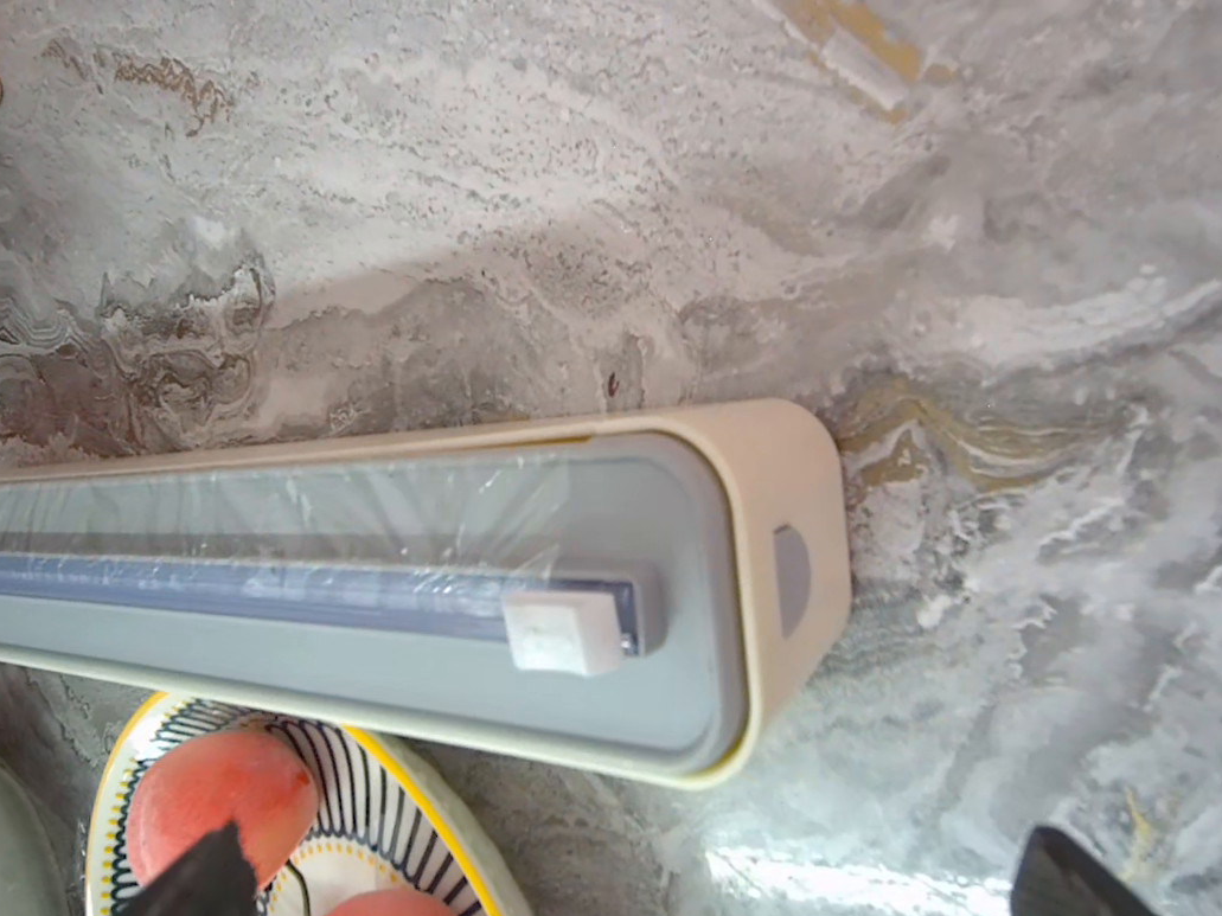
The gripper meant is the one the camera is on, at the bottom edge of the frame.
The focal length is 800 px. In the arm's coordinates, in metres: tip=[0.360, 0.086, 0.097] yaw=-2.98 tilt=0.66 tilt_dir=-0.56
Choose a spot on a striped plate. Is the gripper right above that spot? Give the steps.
Striped plate: pixel (395, 833)
Where the gripper would land: (718, 780)
Error right in the picture ≈ -0.123 m
Error up in the picture ≈ -0.066 m
Picture right, in the arm's axes = (cos(yaw), sin(yaw)) = (cos(-2.98), sin(-2.98)) = (-0.987, -0.161)
Picture up, in the arm's axes = (-sin(yaw), cos(yaw)) = (0.161, -0.987)
Move = error right * picture right + error up * picture up = -0.123 * (-0.987, -0.161) + (-0.066) * (0.161, -0.987) = (0.111, 0.085) m
Target = tip + move = (0.360, 0.086) + (0.111, 0.085) = (0.471, 0.171) m
Distance to move = sqrt(0.111^2 + 0.085^2) = 0.140 m
Lined up (within 0.02 m)? 0.140 >= 0.02, so no
